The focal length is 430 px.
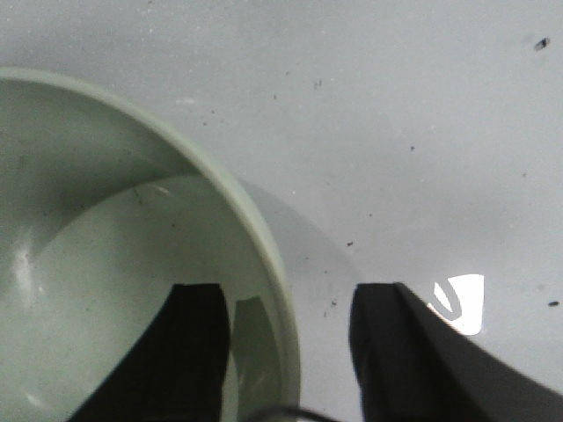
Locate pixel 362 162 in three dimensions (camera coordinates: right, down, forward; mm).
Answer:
(29, -13, 147)

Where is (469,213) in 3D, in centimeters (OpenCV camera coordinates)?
(6.3, 0.4, 14.5)

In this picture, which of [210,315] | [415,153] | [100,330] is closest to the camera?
[210,315]

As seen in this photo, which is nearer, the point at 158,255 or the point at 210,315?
the point at 210,315

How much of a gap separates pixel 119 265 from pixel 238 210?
52 mm

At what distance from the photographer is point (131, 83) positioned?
0.155 meters

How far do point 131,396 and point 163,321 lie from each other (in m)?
0.021

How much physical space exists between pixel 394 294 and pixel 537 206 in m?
0.069

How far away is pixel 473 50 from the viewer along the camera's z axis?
13.7 centimetres

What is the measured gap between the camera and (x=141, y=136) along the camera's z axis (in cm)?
14.9

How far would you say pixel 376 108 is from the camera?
14.4cm

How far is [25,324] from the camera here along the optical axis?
17.4 cm

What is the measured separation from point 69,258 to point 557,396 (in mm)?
158

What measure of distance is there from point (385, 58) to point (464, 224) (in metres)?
0.061

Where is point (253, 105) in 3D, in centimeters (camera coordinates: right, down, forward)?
(-0.9, -3.3, 15.0)

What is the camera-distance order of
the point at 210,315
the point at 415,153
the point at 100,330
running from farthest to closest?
the point at 100,330, the point at 415,153, the point at 210,315

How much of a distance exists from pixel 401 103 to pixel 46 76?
12.6 centimetres

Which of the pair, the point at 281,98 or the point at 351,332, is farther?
the point at 281,98

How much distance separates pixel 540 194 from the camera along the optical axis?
5.52 inches

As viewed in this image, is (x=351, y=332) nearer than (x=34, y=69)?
Yes

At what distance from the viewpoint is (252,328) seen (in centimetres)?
15.7

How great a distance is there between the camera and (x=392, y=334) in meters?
0.091

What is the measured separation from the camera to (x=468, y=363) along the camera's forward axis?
0.248 ft
